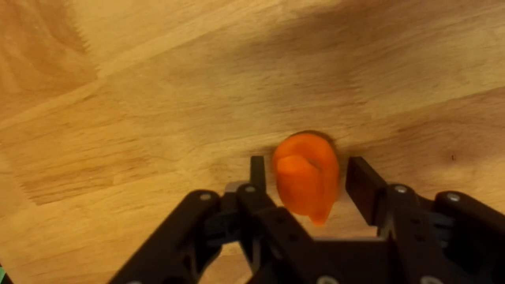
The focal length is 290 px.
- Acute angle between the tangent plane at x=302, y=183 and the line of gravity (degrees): 89
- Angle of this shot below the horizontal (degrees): 65
